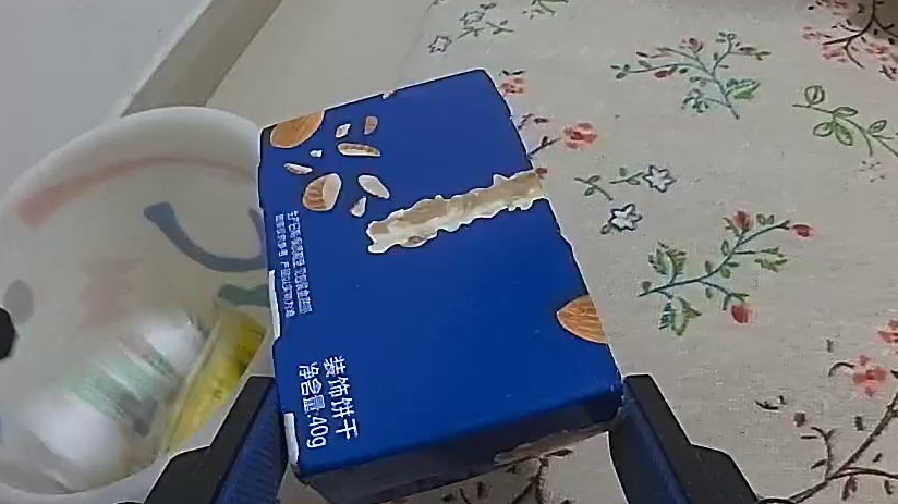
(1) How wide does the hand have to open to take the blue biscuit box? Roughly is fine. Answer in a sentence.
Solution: The real-world width of the blue biscuit box is close to 2 inches.
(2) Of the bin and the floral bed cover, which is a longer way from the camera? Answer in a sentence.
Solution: Of the bin and the floral bed cover, the one with the larger depth is the bin.
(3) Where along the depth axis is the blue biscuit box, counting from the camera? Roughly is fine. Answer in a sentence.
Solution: The image puts the blue biscuit box at a depth of 5 inches.
